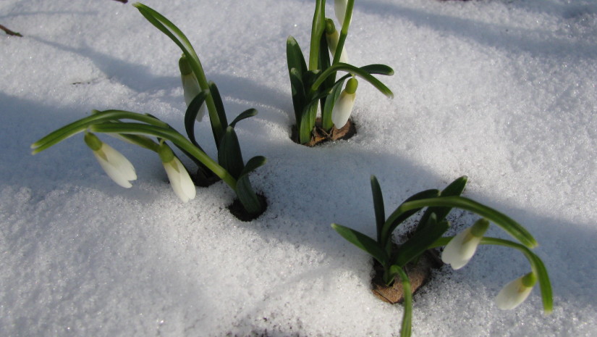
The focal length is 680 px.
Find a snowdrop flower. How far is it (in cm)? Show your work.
Position in the image: (190, 85)
Edge pixels: (181, 56), (201, 119)
Size in pixels = sqrt((201 - 181)^2 + (119 - 56)^2) = 66 px
Physical size: about 3.4 cm
Distance from the camera = focal length * physical size / size in pixels = 680 * 3.4 / 66 = 35.0 cm
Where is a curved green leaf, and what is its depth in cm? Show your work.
Position in the image: (354, 72)
Edge pixels: (321, 72), (393, 93)
Size in pixels = sqrt((393 - 321)^2 + (93 - 72)^2) = 75 px
Physical size: about 3.7 cm
Distance from the camera = focal length * physical size / size in pixels = 680 * 3.7 / 75 = 33.5 cm
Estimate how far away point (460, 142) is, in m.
0.42
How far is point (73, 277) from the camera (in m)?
0.35
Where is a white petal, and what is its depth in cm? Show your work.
Position in the image: (116, 165)
Edge pixels: (100, 148), (132, 185)
Size in pixels = sqrt((132 - 100)^2 + (185 - 148)^2) = 49 px
Physical size: about 2.2 cm
Distance from the camera = focal length * physical size / size in pixels = 680 * 2.2 / 49 = 30.5 cm
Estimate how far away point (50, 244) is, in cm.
35.8
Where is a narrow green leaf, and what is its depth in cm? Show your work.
Position in the image: (479, 211)
Edge pixels: (402, 204), (534, 238)
Size in pixels = sqrt((534 - 402)^2 + (238 - 204)^2) = 136 px
Physical size: about 5.5 cm
Distance from the camera = focal length * physical size / size in pixels = 680 * 5.5 / 136 = 27.5 cm
